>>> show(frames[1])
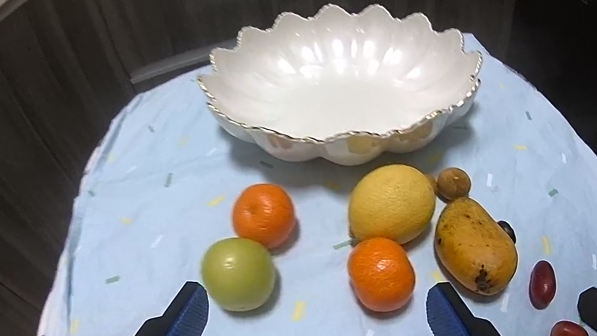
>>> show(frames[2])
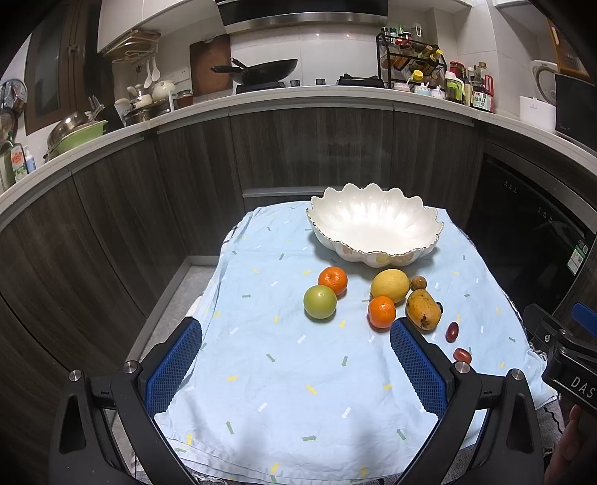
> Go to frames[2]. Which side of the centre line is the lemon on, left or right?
Right
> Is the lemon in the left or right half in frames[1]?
Right
